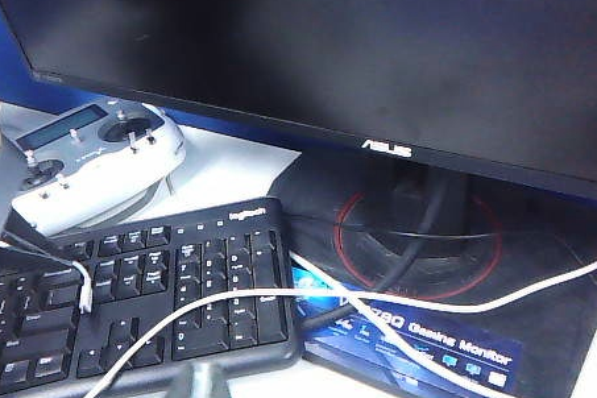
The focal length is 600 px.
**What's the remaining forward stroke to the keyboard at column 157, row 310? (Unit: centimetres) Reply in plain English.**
The keyboard at column 157, row 310: 23.3 centimeters.

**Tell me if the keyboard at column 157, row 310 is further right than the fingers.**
No

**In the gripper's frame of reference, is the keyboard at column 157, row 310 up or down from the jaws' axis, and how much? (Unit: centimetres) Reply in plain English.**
Move the gripper 24.4 centimeters down.

